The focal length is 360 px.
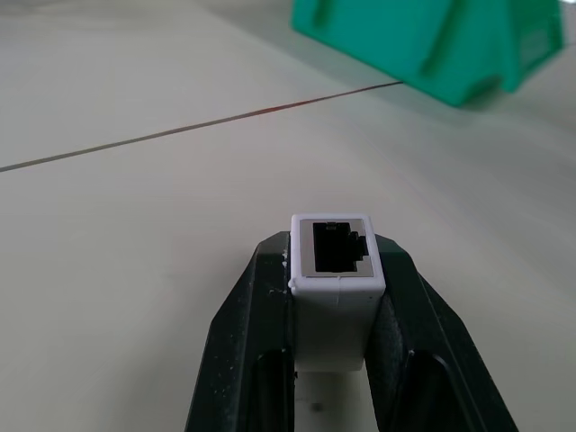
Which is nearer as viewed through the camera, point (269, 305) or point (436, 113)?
point (269, 305)

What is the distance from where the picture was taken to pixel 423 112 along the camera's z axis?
210mm

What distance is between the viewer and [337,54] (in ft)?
0.83

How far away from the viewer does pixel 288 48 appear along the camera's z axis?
0.25 meters

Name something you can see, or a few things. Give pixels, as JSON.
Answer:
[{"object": "white coupler", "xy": [334, 271]}]

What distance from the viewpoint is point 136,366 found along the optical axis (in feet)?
0.27

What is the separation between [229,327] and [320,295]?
0.02 metres

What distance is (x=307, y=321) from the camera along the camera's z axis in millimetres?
72

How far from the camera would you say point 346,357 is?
0.263ft

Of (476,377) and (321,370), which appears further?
(321,370)

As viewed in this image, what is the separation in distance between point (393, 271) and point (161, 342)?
0.06 metres

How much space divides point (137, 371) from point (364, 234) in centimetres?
6.2

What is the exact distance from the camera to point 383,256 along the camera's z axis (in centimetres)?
7.5

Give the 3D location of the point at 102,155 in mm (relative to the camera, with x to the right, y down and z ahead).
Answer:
(-76, -26, 145)

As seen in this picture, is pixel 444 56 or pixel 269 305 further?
pixel 444 56

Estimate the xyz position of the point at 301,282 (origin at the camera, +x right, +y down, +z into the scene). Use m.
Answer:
(0.003, 0.012, 0.067)

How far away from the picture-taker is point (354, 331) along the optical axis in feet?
0.24
